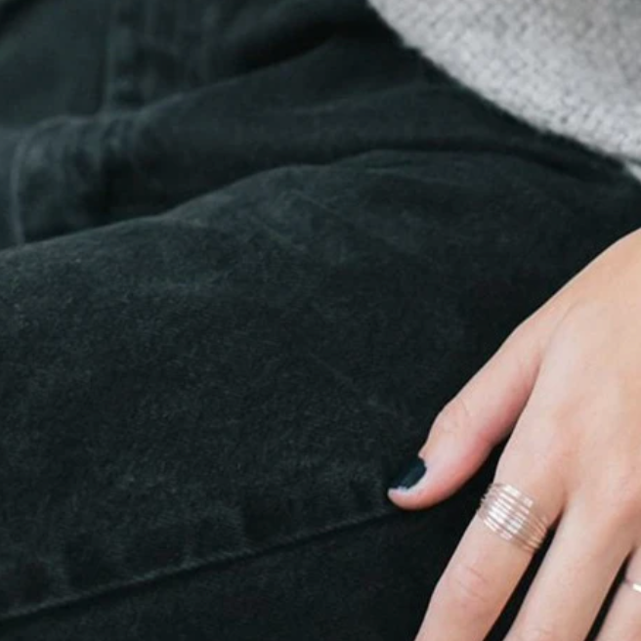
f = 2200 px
<question>what depth is the stacked wire ring at (x=513, y=516) at</question>
<answer>It's roughly 55.5 centimetres from the lens.</answer>
<question>how far away is point (x=195, y=575) from the camera in this shot</question>
<answer>54.0 centimetres or so.</answer>
<question>Find the depth of point (x=345, y=543).</question>
<answer>Approximately 55.4 centimetres.</answer>
<question>Measure the straight-line distance from the stacked wire ring at (x=513, y=516) to point (x=195, y=575).</question>
<answer>Best guess: 8.1 centimetres.</answer>
